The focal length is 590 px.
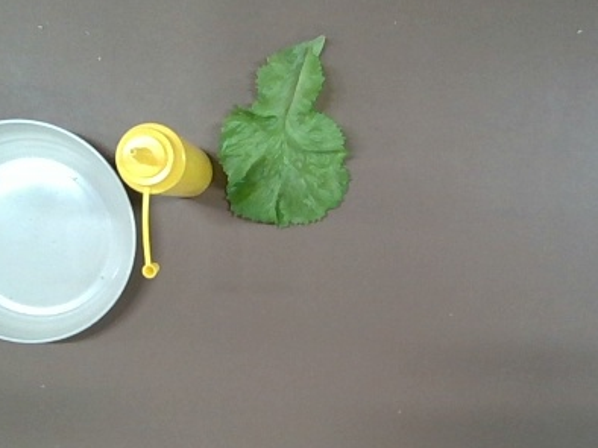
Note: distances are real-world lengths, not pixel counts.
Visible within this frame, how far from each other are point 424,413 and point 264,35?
382 millimetres

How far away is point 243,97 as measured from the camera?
548 millimetres

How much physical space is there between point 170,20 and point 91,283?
24.9cm

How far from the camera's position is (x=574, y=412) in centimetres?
54.8

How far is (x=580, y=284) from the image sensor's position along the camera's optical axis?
1.790 ft

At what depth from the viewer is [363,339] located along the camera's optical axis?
550 millimetres

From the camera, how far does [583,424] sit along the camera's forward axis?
548mm

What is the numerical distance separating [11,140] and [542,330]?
51.9 centimetres

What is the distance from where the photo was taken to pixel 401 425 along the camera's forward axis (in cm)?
55.1

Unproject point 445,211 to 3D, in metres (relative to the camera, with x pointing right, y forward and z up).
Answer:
(0.136, 0.547, 0.011)

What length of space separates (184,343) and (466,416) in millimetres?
281

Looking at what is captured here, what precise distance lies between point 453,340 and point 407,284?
70mm

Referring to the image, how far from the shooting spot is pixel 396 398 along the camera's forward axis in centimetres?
55.1

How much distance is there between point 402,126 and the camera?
546 mm

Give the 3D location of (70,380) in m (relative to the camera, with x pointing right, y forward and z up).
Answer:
(-0.219, 0.556, -0.151)

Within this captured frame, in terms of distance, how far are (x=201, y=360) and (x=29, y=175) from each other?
0.231 m

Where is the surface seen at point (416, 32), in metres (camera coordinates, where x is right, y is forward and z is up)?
(0.106, 0.544, 0.171)

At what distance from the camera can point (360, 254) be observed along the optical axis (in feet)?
1.801
